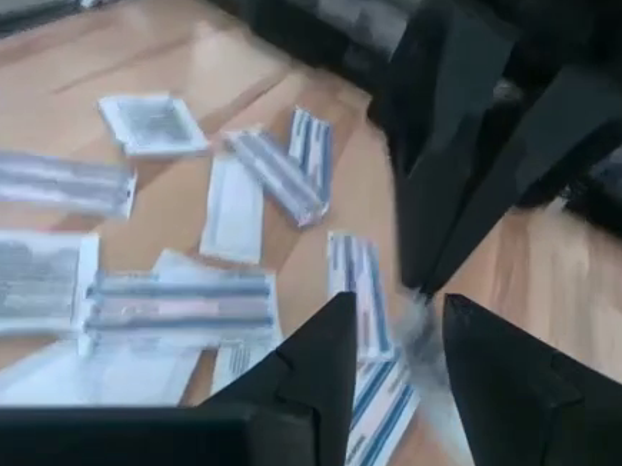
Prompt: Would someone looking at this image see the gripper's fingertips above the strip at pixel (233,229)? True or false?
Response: False.

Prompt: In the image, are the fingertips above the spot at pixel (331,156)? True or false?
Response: False.

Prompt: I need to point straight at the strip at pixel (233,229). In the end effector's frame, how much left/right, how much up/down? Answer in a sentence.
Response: To line the gripper up with the strip at pixel (233,229) in its own frame, it should move 8.2 cm to the left and 3.9 cm down.

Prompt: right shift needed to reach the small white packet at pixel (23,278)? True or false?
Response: false

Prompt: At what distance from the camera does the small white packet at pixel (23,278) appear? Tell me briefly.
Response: Depth: 20.5 cm.

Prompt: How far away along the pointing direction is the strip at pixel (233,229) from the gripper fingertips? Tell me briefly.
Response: 15.9 cm from the fingertips.

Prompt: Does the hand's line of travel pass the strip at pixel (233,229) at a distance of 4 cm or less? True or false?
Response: false

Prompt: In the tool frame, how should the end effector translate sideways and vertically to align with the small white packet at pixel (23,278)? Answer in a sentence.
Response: It's 15.9 cm to the left and 3.6 cm down in the gripper's frame.

